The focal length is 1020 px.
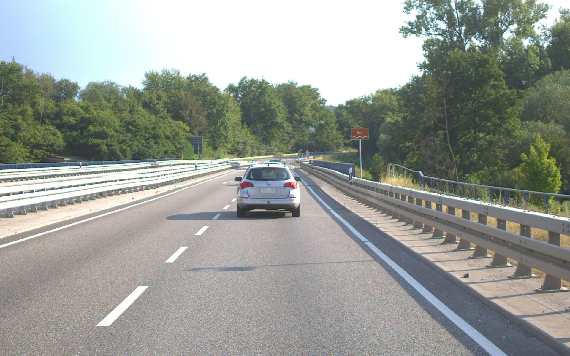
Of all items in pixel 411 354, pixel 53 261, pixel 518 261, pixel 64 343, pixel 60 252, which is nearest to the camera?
pixel 411 354

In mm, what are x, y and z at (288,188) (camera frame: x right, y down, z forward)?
(137, 373, 26963)

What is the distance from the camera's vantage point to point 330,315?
1083 cm

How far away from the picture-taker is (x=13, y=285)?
13.4 metres

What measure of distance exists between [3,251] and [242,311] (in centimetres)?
877

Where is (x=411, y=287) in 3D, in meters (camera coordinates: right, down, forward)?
(1.67, 1.46, 13.17)

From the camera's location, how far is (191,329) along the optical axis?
32.6 feet

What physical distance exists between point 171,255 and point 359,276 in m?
4.51

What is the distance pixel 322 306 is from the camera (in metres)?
11.4

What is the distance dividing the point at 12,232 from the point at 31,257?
17.9ft

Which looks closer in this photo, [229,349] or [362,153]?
[229,349]

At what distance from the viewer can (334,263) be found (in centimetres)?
1633

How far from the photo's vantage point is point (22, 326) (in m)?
10.1

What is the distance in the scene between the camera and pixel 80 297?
40.4 ft

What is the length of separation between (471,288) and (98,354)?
18.2ft

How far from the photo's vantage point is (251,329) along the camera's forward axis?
10.0 m

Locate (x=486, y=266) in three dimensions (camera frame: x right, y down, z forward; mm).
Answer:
(2993, 1341, 14960)

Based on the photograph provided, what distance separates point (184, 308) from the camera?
1137cm

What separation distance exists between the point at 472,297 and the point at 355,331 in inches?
106

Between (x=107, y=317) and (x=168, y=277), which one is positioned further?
(x=168, y=277)

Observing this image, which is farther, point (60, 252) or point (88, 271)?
point (60, 252)

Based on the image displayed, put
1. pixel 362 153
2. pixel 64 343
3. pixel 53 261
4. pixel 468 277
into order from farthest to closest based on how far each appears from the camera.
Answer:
pixel 362 153
pixel 53 261
pixel 468 277
pixel 64 343

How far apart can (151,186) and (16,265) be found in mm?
33888
